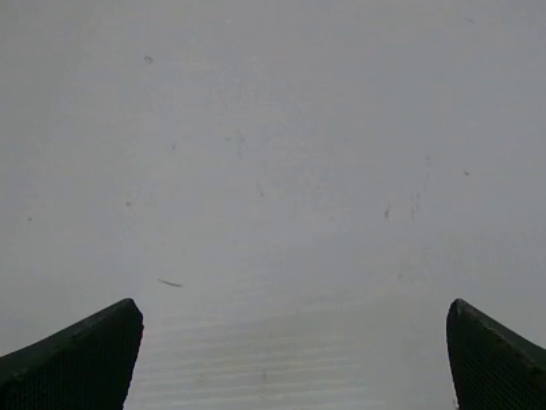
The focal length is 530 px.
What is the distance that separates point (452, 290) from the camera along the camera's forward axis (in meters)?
0.242

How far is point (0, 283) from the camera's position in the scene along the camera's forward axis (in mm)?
276

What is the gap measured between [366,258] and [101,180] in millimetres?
155

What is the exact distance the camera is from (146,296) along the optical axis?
0.262 metres

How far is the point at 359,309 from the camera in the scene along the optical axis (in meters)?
0.243

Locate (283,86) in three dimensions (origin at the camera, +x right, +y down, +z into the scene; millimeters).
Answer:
(7, -72, 332)

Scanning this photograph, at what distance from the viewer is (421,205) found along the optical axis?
271 millimetres

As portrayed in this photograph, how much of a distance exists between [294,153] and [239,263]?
0.074 meters

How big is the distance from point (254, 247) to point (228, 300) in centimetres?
3.1

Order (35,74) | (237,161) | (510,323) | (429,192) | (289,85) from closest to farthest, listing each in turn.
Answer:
(510,323) < (429,192) < (237,161) < (289,85) < (35,74)

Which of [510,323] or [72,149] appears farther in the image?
[72,149]

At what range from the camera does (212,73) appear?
347 mm

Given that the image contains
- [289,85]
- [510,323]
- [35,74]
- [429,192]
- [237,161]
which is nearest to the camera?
[510,323]

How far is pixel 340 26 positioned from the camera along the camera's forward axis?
0.358m

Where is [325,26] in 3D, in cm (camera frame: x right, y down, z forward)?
(3.5, -11.8, 36.0)

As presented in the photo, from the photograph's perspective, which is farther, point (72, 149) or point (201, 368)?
point (72, 149)

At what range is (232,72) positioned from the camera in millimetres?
345

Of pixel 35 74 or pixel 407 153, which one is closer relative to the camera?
pixel 407 153

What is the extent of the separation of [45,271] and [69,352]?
7.33 inches

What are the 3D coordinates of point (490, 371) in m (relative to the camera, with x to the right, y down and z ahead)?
(0.045, 0.035, 0.105)

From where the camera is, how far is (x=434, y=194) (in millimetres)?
273

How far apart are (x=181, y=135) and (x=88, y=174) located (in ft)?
0.187

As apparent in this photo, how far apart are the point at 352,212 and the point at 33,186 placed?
7.14 inches
